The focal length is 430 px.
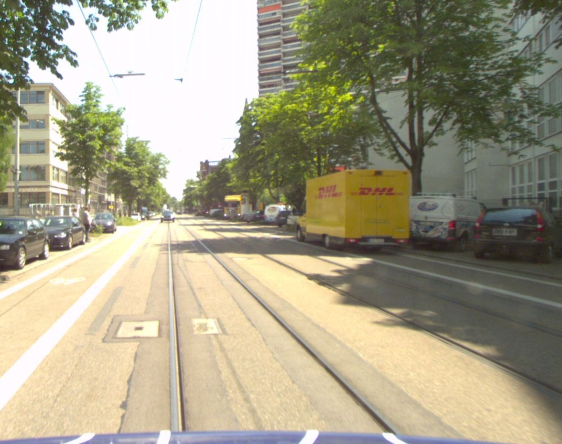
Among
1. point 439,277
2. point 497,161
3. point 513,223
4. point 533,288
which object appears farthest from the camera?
point 497,161

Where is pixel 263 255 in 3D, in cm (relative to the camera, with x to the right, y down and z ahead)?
(-82, 118, 1569)

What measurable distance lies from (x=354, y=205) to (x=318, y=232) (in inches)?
118

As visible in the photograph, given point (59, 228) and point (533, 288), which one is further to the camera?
point (59, 228)

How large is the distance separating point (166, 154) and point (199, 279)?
2445 inches

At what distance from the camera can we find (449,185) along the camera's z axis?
4151 cm

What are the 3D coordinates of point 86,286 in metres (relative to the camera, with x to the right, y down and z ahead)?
(-4.36, 1.45, 9.00)

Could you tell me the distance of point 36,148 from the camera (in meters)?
61.3

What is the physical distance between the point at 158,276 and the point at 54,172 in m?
59.2

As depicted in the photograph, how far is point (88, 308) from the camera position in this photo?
696 centimetres

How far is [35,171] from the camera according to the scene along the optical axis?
66924 millimetres

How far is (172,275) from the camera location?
1082cm

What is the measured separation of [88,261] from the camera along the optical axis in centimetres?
1362

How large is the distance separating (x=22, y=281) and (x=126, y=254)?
5.93 meters

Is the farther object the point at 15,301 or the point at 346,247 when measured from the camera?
the point at 346,247

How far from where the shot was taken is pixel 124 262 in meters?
13.1

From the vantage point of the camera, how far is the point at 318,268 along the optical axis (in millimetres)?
12538

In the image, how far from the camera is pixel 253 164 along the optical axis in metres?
52.8

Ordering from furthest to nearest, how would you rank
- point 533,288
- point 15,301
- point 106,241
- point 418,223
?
point 106,241 → point 418,223 → point 533,288 → point 15,301

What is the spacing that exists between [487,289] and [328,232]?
7.29 meters

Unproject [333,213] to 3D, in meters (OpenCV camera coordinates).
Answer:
(1.60, -0.32, 16.61)

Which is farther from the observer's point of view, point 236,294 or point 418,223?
point 418,223

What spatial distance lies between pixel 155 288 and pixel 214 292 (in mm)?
1341
